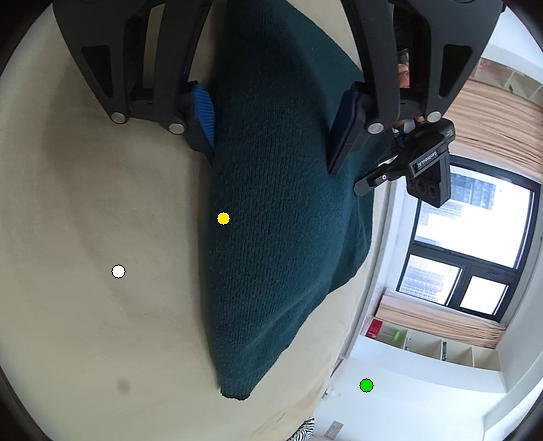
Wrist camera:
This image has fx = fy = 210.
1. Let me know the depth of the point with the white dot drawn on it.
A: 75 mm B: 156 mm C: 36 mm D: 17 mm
A: 75 mm
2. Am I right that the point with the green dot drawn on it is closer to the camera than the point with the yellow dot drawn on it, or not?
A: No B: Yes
A: No
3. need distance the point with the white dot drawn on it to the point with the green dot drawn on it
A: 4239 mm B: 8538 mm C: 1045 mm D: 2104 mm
D: 2104 mm
